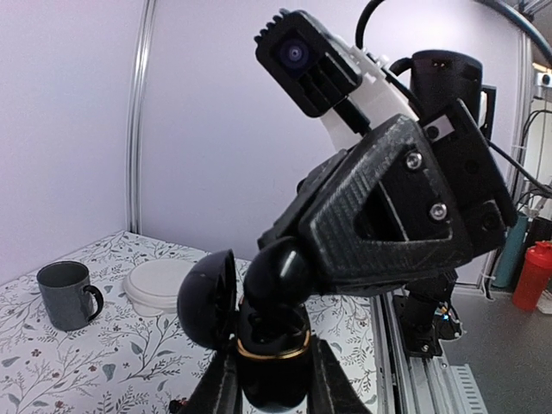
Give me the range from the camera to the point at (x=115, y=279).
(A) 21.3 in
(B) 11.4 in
(A) 21.3 in
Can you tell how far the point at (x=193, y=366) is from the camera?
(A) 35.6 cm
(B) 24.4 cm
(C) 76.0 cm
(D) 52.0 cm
(A) 35.6 cm
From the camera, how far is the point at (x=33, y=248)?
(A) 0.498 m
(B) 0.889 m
(A) 0.498 m
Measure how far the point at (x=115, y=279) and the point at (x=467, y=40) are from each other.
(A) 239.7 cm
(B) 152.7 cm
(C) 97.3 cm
(C) 97.3 cm
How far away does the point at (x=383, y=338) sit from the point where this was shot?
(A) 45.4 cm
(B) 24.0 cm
(A) 45.4 cm
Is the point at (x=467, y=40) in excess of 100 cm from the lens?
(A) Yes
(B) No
(B) No
